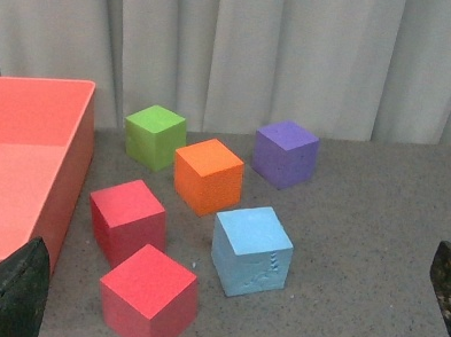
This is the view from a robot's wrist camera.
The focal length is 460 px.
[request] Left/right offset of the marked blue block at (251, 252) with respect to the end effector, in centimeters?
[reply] From here, 4.3cm to the right.
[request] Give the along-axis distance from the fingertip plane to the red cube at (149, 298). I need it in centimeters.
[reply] About 19.1cm, forward only.
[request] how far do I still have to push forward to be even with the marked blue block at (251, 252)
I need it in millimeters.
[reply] That'd be 248mm.
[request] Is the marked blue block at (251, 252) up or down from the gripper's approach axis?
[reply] Move the gripper down.
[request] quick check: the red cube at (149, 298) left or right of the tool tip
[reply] Hmm, left.
